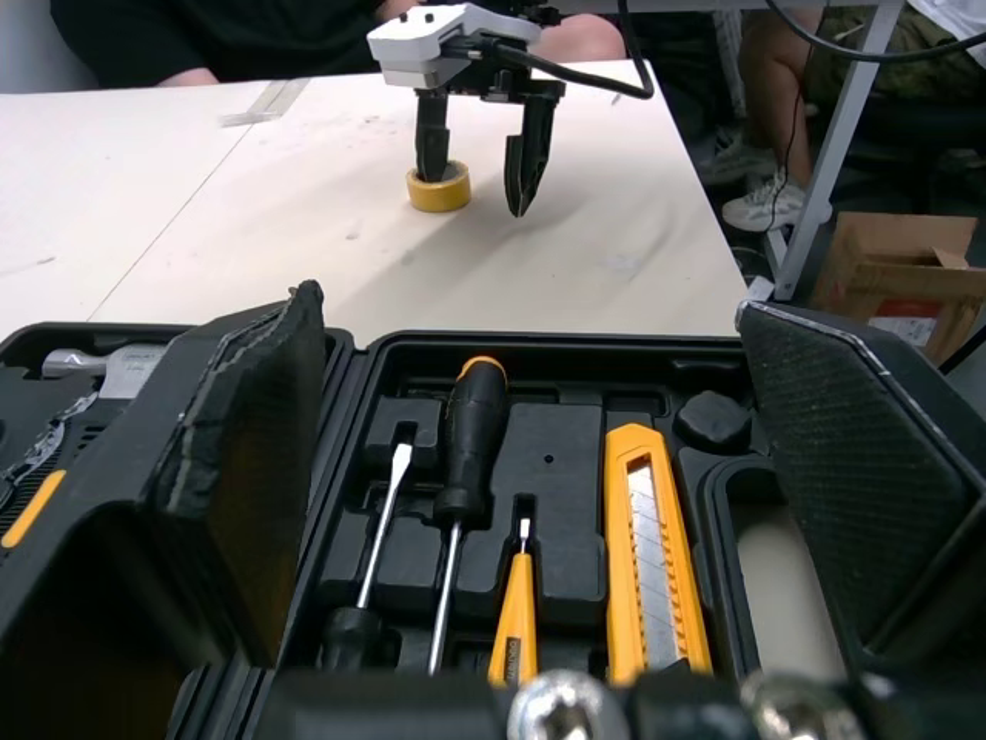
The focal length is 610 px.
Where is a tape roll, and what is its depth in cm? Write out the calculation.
Location: (442, 196)
Endpoints: (410, 195), (469, 181)
Size in the image = sqrt((469 - 410)**2 + (195 - 181)**2) = 61 px
True size ~ 4.2 cm
Distance = focal length * true size / size in the image = 610 * 4.2 / 61 = 42.0 cm
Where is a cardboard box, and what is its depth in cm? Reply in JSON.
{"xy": [898, 276], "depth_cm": 111.8}
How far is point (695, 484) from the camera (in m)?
0.217
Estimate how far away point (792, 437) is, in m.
0.084
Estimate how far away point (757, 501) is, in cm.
22.6
